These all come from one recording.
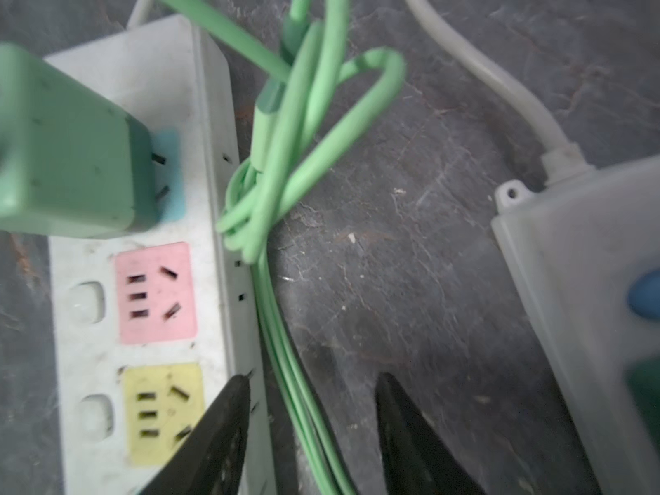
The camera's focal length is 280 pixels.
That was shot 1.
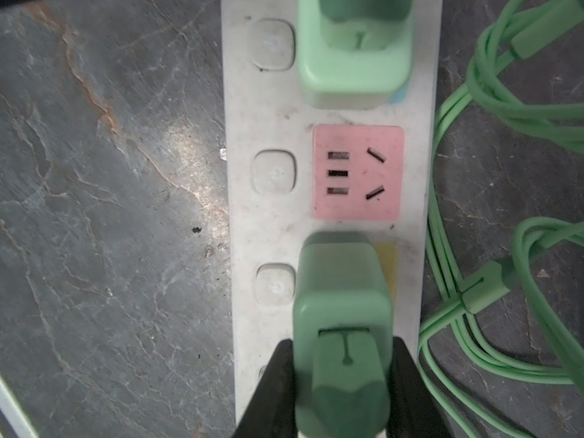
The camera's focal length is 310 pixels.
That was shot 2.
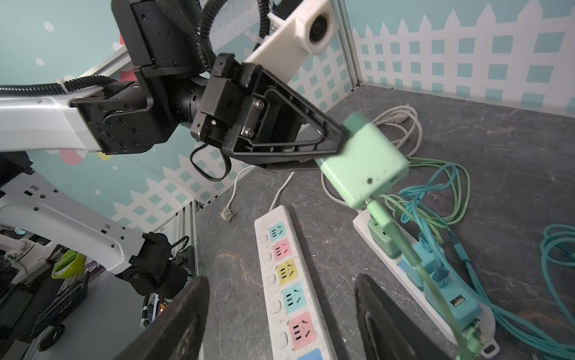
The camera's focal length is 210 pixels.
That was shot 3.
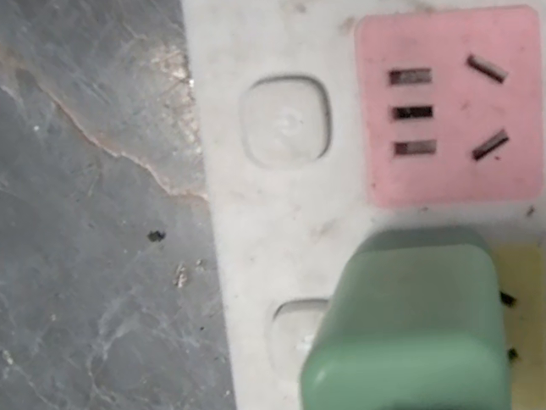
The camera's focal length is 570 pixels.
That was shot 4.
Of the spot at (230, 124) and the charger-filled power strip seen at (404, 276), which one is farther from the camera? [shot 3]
the charger-filled power strip seen at (404, 276)
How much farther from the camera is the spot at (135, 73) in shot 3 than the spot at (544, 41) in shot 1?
0.071 meters
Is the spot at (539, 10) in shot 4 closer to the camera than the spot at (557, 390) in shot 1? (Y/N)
Y
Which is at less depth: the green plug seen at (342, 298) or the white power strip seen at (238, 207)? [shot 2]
the green plug
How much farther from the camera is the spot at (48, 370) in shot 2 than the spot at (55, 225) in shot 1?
0.116 meters
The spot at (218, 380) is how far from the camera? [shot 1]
approx. 0.100 meters
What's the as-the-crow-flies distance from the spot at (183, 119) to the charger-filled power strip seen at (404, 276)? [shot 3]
approx. 0.325 meters
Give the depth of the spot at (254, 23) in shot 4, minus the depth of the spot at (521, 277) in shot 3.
-0.143 meters
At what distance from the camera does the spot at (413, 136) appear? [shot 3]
approx. 0.459 meters
